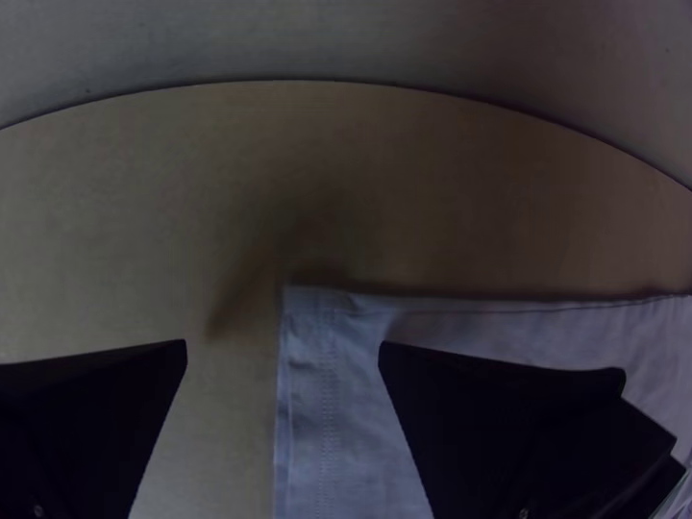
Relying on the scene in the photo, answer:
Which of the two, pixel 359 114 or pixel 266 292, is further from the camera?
pixel 359 114

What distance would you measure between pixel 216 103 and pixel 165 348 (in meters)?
0.125

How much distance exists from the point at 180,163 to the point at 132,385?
109 millimetres

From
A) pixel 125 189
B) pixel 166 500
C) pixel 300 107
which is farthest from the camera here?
pixel 300 107

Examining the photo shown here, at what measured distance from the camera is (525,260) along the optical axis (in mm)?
152

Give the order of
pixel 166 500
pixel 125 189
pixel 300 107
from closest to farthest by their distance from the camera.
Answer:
1. pixel 166 500
2. pixel 125 189
3. pixel 300 107

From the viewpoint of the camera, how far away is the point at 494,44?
0.476 feet

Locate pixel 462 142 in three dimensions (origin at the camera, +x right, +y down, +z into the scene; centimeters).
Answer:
(6.4, -6.1, 16.2)

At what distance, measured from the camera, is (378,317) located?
13.5 cm

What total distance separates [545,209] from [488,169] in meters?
0.042

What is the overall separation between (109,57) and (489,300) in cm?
23.9

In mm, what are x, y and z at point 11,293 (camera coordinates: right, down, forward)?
(-173, 18, 107)

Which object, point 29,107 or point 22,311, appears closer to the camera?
point 22,311

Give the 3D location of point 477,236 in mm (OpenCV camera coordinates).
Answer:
(63, -11, 150)

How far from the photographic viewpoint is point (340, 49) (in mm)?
155

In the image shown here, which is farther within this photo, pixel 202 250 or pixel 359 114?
pixel 359 114

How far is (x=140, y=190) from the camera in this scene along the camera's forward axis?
13.0cm

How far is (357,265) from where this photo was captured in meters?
0.138

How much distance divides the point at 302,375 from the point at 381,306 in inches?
1.66

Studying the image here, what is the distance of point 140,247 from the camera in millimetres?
125

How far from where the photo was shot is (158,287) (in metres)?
0.123

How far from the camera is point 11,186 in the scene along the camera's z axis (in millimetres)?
118
